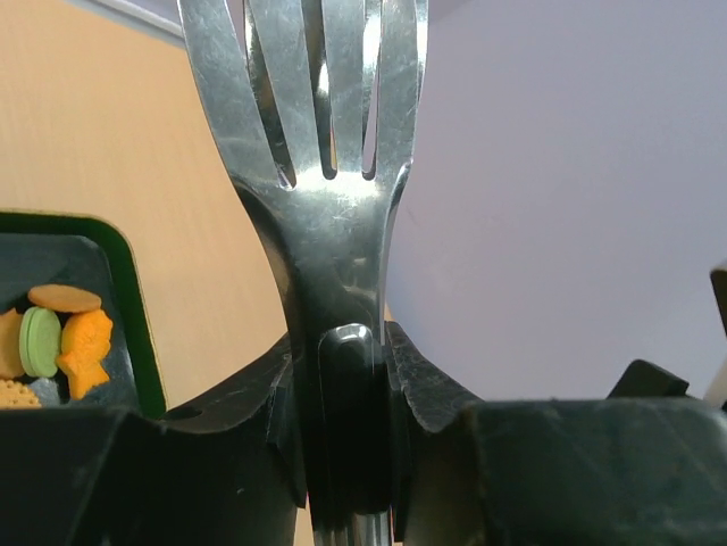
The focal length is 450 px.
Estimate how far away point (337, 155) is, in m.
0.096
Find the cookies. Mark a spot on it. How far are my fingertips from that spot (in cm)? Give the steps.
Where the fingertips would meet: pixel (349, 327), depth ~ 14.9 cm
Cookies: pixel (88, 339), depth ~ 30.1 cm
Forward = object depth - fingertip depth = 30.1 - 14.9 = 15.2 cm
Right of the fingertips ~ -18.4 cm
Down from the fingertips ~ 2.5 cm
Distance = sqrt(forward**2 + right**2 + down**2) = sqrt(15.2**2 + (-18.4)**2 + 2.5**2) = 24.0 cm
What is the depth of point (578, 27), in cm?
57.5
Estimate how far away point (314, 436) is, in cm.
10.4
